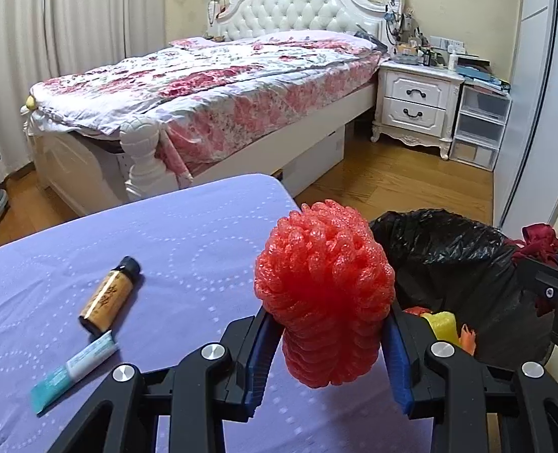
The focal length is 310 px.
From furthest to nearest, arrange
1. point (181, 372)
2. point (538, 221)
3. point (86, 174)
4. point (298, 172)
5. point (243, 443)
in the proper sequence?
point (298, 172)
point (86, 174)
point (538, 221)
point (243, 443)
point (181, 372)

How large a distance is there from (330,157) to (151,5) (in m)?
2.70

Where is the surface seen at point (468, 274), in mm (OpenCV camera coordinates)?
(261, 71, 367)

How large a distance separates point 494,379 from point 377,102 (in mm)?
2034

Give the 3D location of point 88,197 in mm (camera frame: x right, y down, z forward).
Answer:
(-809, -113, 1113)

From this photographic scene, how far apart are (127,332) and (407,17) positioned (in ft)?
7.76

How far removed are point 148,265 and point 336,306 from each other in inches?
8.14

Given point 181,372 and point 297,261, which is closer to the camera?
point 181,372

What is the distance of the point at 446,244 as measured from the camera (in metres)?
0.39

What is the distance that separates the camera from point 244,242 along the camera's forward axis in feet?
0.87

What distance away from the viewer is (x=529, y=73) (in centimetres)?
91.7

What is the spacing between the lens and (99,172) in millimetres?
840

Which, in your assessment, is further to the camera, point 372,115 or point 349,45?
point 372,115

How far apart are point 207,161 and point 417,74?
4.748 feet

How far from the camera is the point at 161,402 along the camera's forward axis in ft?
0.22

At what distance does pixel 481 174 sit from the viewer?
5.270 feet

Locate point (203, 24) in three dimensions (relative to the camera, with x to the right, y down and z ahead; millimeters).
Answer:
(-891, -2111, 2703)

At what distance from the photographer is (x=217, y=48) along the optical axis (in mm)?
1920

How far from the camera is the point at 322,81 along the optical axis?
1.23 m

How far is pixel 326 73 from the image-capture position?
124.2cm

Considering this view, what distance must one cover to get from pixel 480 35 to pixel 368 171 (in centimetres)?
132.6

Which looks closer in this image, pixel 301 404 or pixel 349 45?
pixel 301 404

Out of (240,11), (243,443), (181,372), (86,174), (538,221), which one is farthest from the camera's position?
(240,11)
